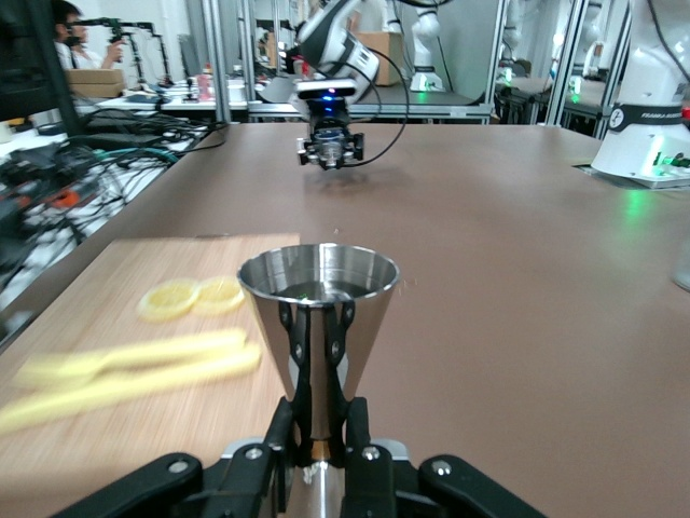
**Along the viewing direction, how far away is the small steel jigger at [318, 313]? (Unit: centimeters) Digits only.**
11

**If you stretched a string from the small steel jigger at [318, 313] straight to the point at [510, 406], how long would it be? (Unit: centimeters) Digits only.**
26

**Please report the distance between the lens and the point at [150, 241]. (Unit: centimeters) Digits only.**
53

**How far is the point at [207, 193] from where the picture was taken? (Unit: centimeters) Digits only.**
76

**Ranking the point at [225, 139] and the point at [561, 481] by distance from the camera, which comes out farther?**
point at [225, 139]

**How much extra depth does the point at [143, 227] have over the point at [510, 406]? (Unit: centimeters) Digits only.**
30

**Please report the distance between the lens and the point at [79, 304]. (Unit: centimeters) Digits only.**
39

